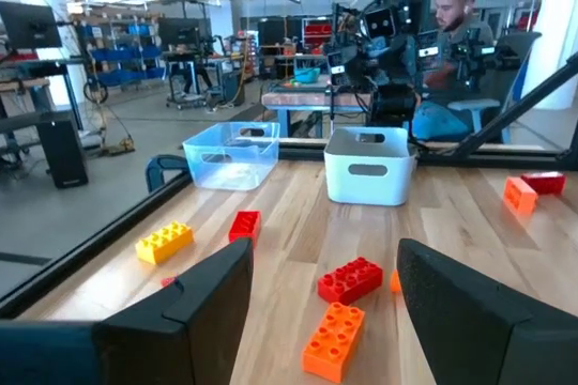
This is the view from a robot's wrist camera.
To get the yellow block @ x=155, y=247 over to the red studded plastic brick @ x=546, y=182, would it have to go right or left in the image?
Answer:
Right
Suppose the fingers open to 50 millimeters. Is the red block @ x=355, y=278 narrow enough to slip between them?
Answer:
Yes
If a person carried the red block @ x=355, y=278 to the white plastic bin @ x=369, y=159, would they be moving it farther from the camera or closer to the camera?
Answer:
Farther
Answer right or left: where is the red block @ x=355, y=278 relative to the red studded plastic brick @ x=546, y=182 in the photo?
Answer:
Left
